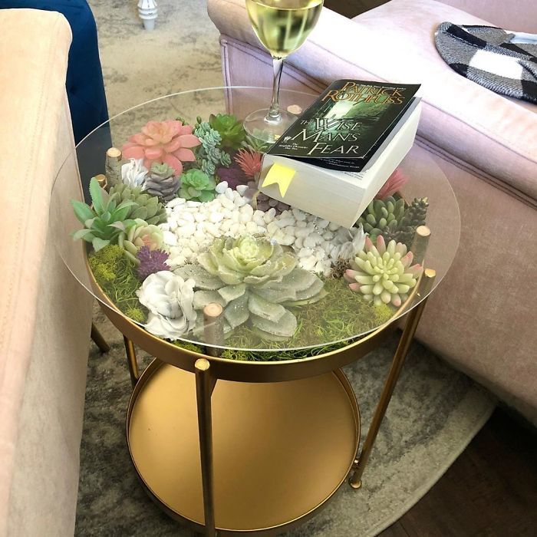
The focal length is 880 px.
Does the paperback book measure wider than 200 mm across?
No

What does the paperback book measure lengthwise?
around 188 mm

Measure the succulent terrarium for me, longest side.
Roughly 363 mm.

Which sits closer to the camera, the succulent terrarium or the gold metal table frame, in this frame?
the succulent terrarium

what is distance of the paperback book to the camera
902 mm from the camera.

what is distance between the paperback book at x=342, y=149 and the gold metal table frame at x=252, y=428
Roughly 452 mm in a straight line.

